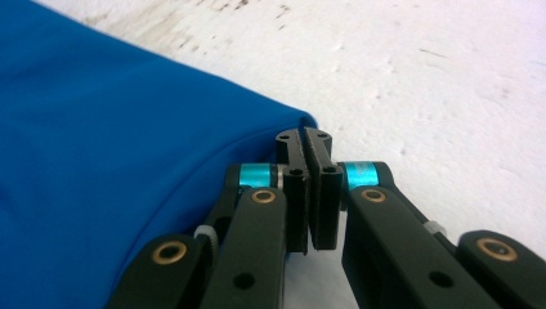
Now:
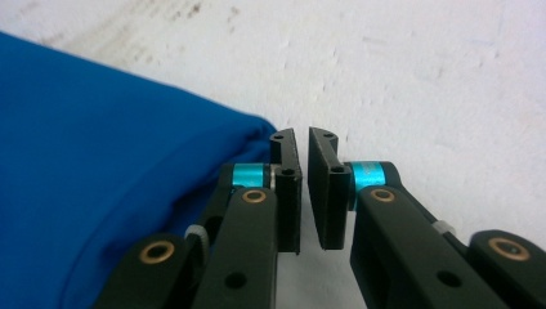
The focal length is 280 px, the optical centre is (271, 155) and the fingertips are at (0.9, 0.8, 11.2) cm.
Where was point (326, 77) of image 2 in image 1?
[381, 86]
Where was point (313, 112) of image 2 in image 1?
[368, 121]
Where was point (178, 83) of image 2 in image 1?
[224, 75]
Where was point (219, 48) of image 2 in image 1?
[268, 44]
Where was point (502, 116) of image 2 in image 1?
out of view
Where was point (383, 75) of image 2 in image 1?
[442, 90]
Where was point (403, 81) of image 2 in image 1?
[464, 99]
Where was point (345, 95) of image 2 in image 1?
[402, 107]
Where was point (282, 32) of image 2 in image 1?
[335, 35]
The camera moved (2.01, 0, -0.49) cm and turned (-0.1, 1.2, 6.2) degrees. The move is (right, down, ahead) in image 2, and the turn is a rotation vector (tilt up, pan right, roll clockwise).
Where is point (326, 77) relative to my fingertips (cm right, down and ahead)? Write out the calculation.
In image 1: (381, 86)
Lens distortion: small
With the camera's turn undone = (381, 86) rotated by (0.1, -1.2, -6.2) degrees = (366, 75)
Parallax in x = 366 - 326 = 40 px
Pixels from centre = 366 - 271 = 95 px
Depth = (focal length * move right - pixels from centre * move ahead) / parallax = (280 * 2.01 - 95 * (-0.49)) / 40 = (562.8 - (-46.55)) / 40 = 609.35 / 40 = 15.2 cm
Right of the camera = (x - centre x) * depth / focal length = (326 - 271) * 15.2 / 280 = 3.0 cm
Down from the camera = (y - centre y) * depth / focal length = (77 - 155) * 15.2 / 280 = -4.2 cm
From the fingertips = (right, down, depth) - fingertips = (3.0, -4.2, 15.2) - (0.9, 0.8, 11.2) = (2.1, -5.0, 4.0) cm
Between the fingers? no
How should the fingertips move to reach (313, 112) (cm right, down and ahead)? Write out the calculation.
In image 1: (368, 121)
Lens distortion: small
With the camera's turn undone = (368, 121) rotated by (0.1, -1.2, -6.2) degrees = (357, 111)
Parallax in x = 357 - 313 = 44 px
Pixels from centre = 357 - 271 = 86 px
Depth = (focal length * move right - pixels from centre * move ahead) / parallax = (280 * 2.01 - 86 * (-0.49)) / 44 = (562.8 - (-42.14)) / 44 = 604.94 / 44 = 13.7 cm
Right of the camera = (x - centre x) * depth / focal length = (313 - 271) * 13.7 / 280 = 2.1 cm
Down from the camera = (y - centre y) * depth / focal length = (112 - 155) * 13.7 / 280 = -2.1 cm
From the fingertips = (right, down, depth) - fingertips = (2.1, -2.1, 13.7) - (0.9, 0.8, 11.2) = (1.2, -2.9, 2.5) cm
Between the fingers? no
